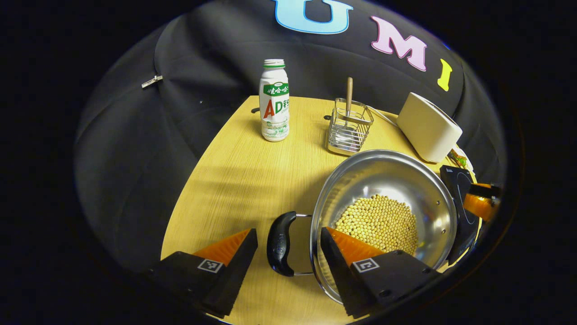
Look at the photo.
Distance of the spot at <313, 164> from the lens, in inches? about 10.4 inches
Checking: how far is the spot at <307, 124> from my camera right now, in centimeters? about 35.9 centimeters
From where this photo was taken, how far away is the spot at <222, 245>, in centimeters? about 9.6 centimeters
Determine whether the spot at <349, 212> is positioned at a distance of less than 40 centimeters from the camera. yes
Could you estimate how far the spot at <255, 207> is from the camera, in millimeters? about 195 millimeters
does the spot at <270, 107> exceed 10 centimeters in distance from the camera yes
